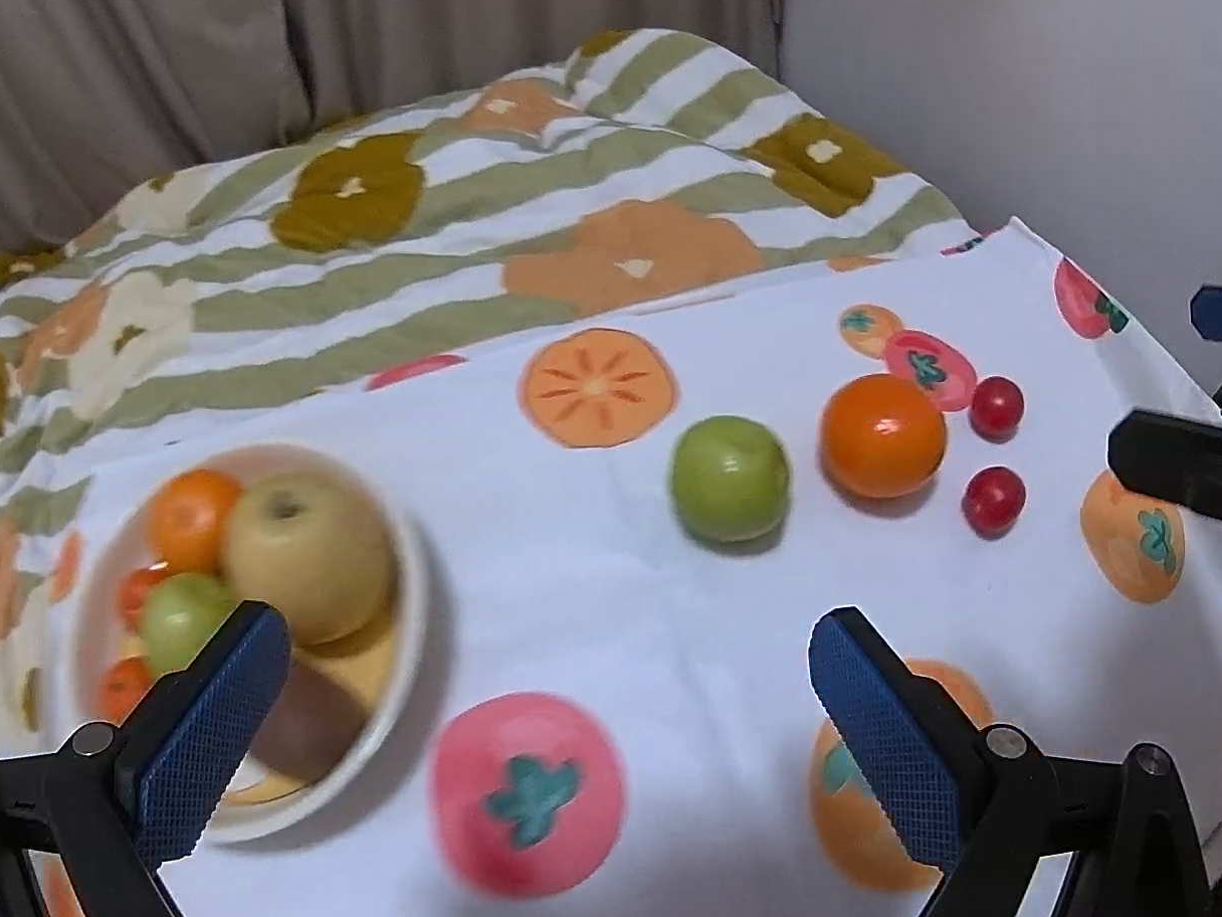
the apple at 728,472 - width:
5.0 cm.
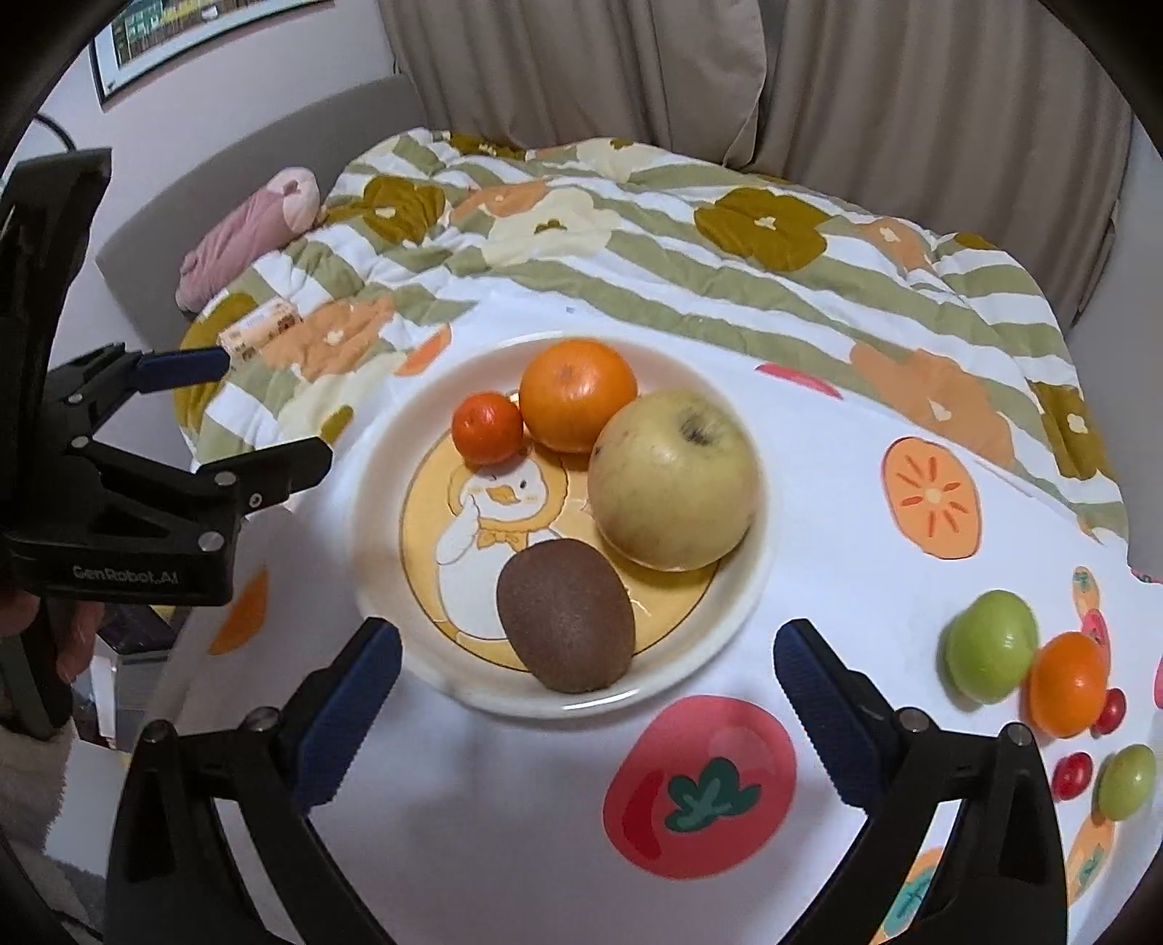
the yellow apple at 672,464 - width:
6.6 cm.
